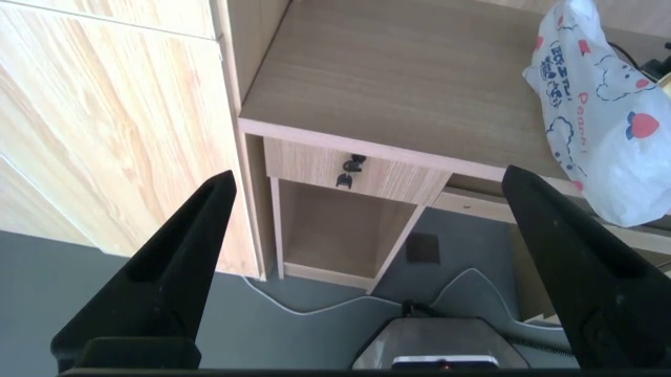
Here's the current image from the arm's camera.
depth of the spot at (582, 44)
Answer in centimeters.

Roughly 43.7 cm.

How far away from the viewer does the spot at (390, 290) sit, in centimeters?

It's roughly 108.7 cm from the lens.

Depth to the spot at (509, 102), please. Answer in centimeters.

The camera is 55.1 cm from the spot at (509, 102).

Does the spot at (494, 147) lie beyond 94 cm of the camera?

no

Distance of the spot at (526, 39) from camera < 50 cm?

no

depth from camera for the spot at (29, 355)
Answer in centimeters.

The spot at (29, 355) sits about 88.3 cm away.

